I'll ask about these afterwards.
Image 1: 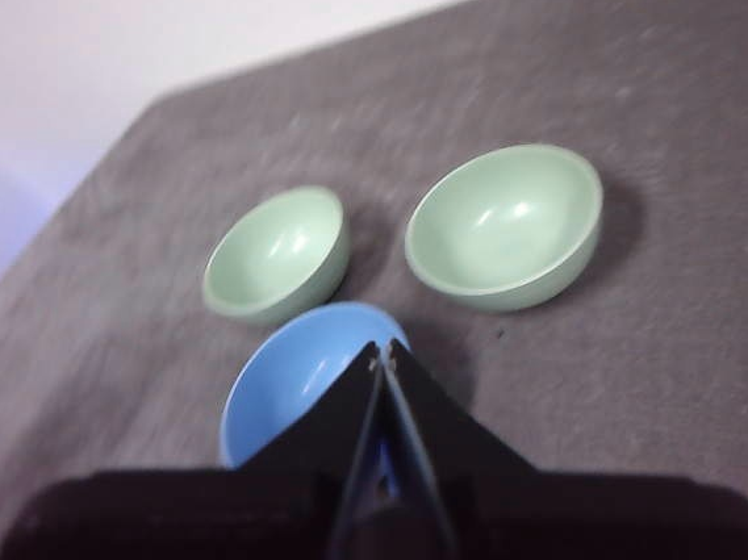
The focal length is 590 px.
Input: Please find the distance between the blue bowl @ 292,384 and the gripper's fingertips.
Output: 312 mm.
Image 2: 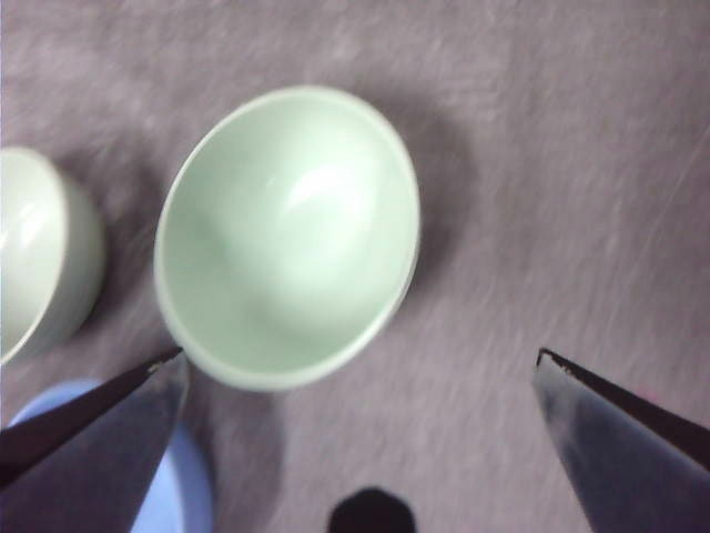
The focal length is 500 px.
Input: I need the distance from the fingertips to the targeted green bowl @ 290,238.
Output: 164 mm.
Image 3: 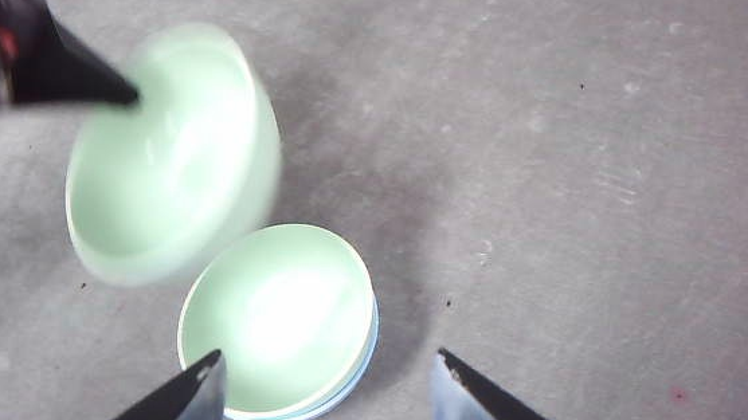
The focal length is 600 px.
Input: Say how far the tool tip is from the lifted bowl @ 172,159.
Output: 364 mm.
